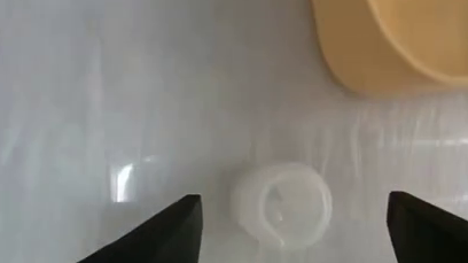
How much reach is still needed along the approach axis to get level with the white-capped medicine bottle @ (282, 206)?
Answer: ~7.1 cm
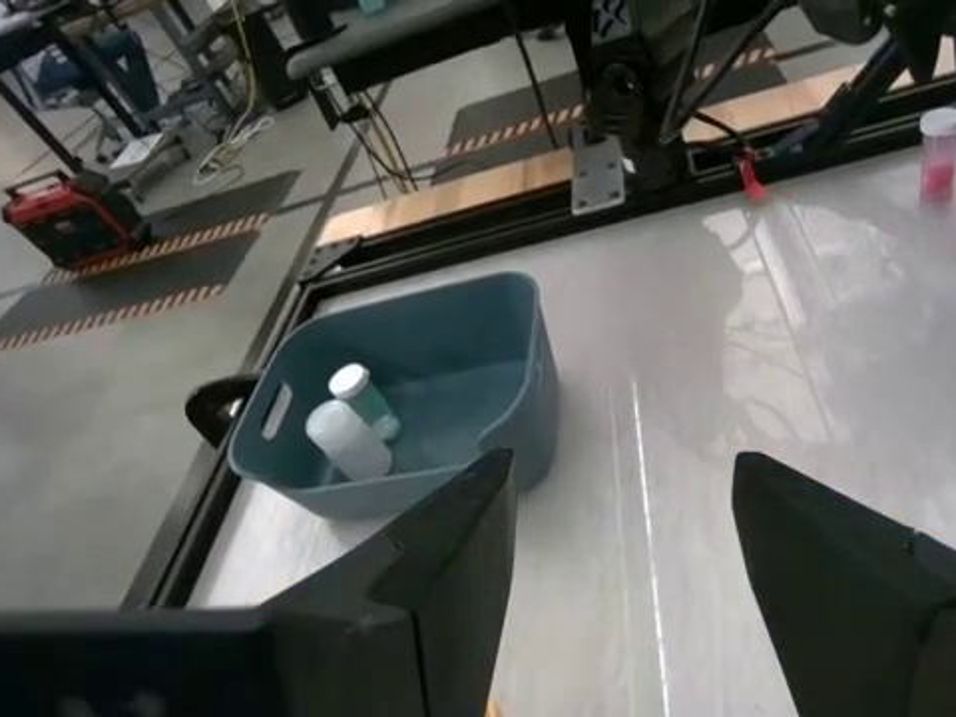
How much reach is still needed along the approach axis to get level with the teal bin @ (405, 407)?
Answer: ~36.4 cm
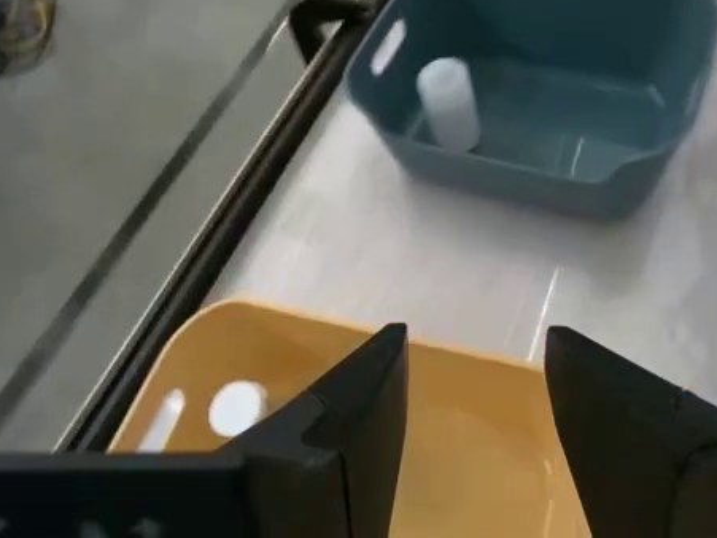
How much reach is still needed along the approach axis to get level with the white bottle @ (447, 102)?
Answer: ~25.2 cm
